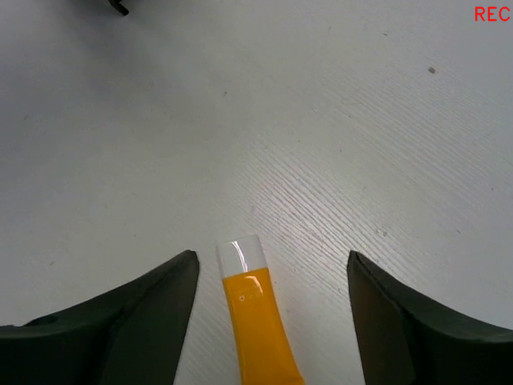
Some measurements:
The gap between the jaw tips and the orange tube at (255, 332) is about 11.8 cm.
